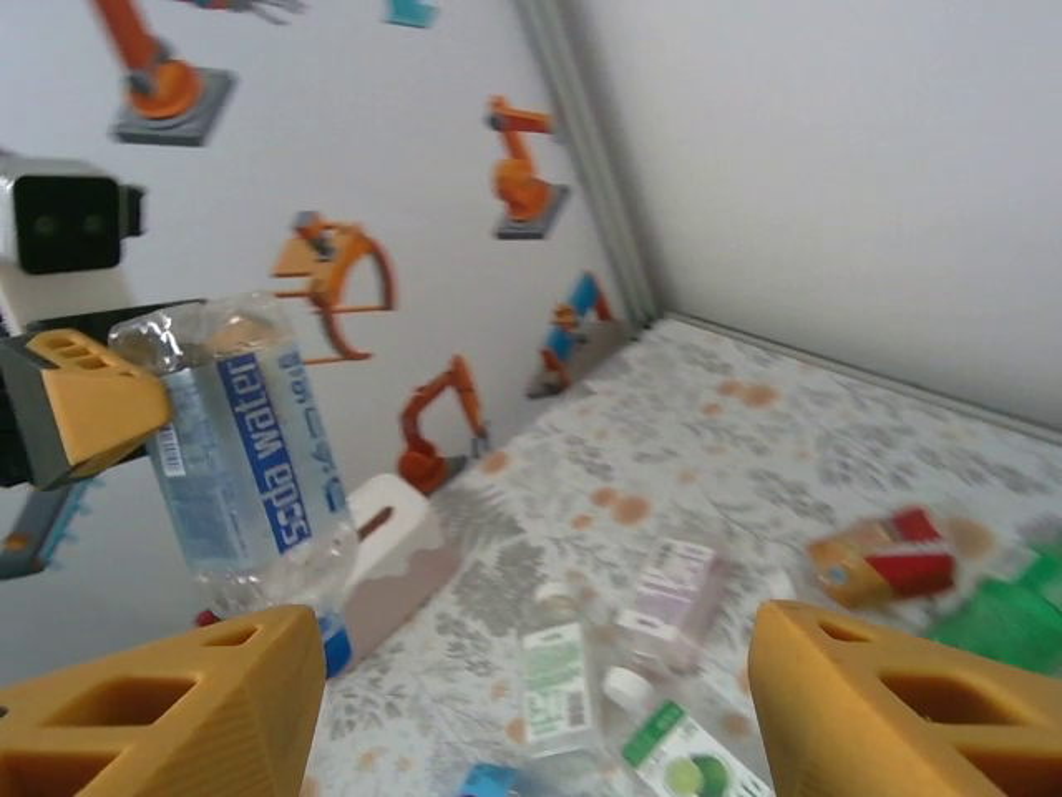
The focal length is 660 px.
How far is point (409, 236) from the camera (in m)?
0.78
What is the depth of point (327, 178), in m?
0.71
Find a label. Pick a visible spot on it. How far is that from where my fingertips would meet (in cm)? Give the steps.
Where the fingertips would meet: pixel (536, 635), depth ~ 9.4 cm
Label: pixel (558, 709), depth ~ 50.0 cm
Forward = object depth - fingertip depth = 50.0 - 9.4 = 40.6 cm
Right of the fingertips ~ 1.9 cm
Down from the fingertips ~ 20.6 cm
Straight-line distance = sqrt(forward**2 + right**2 + down**2) = sqrt(40.6**2 + 1.9**2 + 20.6**2) = 45.6 cm
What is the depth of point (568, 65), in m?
0.79
